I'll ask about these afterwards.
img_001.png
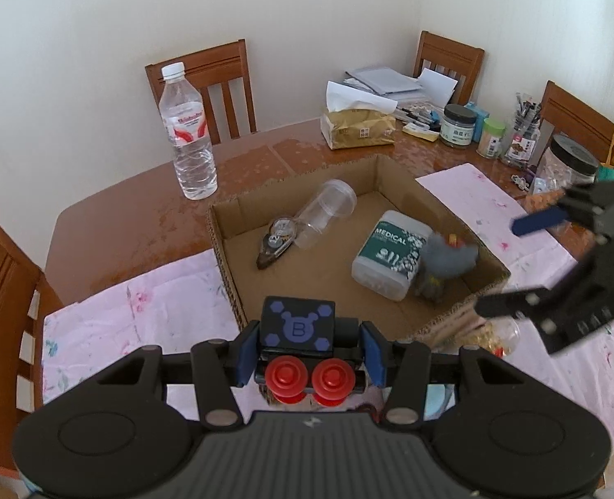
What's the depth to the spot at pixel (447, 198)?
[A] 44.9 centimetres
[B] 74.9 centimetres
A
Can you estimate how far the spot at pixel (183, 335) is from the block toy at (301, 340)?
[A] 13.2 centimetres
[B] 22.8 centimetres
B
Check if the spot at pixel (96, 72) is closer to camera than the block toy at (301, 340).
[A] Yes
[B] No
B
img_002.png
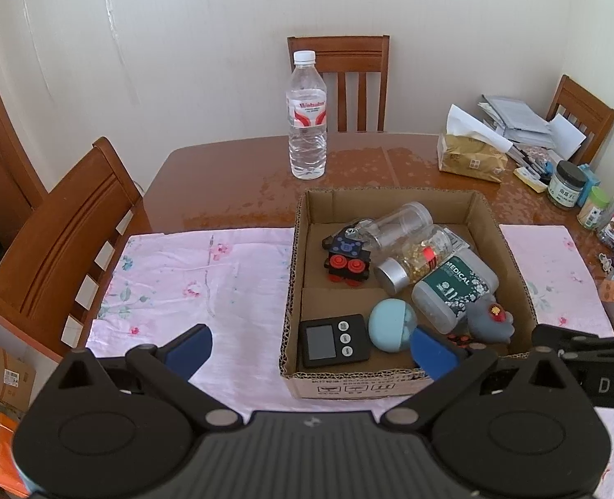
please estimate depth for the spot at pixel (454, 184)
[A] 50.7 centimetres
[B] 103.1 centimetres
A
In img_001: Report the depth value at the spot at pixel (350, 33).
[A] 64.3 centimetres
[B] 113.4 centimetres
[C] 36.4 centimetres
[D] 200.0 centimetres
B
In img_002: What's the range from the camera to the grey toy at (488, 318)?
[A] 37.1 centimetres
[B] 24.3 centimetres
B
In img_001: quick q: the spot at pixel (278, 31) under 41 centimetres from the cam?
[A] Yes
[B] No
B
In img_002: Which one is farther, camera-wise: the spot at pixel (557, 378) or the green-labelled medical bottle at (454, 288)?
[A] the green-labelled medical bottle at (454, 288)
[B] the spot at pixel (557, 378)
A
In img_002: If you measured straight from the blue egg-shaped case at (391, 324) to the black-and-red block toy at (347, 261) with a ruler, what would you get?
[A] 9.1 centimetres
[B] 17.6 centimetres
A
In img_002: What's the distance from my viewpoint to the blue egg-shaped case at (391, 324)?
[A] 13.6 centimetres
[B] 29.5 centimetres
B
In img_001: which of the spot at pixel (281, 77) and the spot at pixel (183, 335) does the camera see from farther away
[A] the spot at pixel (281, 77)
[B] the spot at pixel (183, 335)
A
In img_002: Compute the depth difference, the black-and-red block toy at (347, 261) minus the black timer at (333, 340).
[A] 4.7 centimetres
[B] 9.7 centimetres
A
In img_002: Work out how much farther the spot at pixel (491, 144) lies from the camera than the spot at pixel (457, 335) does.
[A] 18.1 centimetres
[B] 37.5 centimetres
A
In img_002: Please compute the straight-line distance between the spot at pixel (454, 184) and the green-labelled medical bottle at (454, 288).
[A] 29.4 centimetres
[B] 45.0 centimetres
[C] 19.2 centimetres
A
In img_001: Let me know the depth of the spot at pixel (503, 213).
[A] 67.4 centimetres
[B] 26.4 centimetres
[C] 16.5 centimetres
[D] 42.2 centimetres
D
